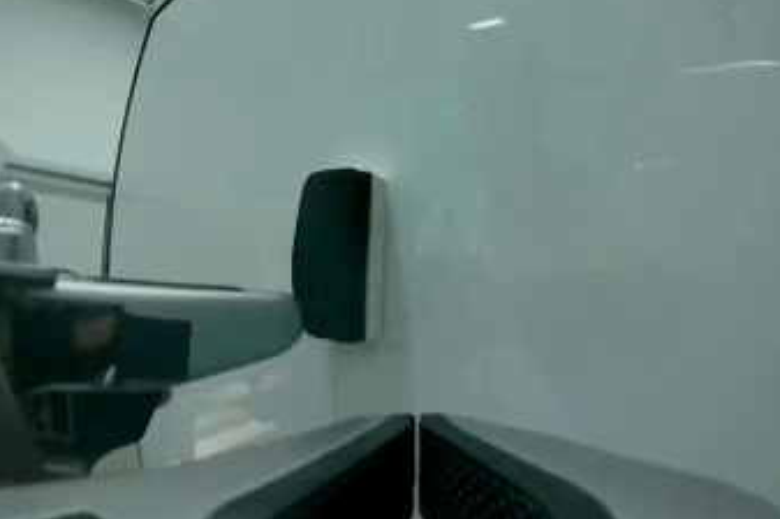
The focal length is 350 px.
The true width of the eraser located at [336, 258] is 6.0 cm.
The actual length of the eraser located at [336, 258] is close to 10.6 cm.
The distance from the camera to the board located at [658, 119] is 16.0 cm.
